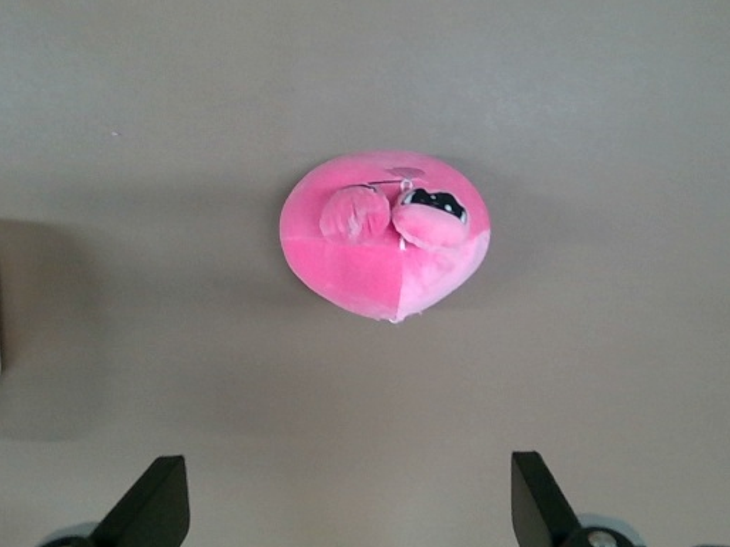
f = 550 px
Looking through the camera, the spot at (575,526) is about 0.115 m away.
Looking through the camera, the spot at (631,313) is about 0.573 m away.
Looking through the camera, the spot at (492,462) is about 0.623 m away.
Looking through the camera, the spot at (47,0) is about 0.535 m away.
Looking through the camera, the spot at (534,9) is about 0.508 m away.
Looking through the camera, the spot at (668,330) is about 0.575 m away.
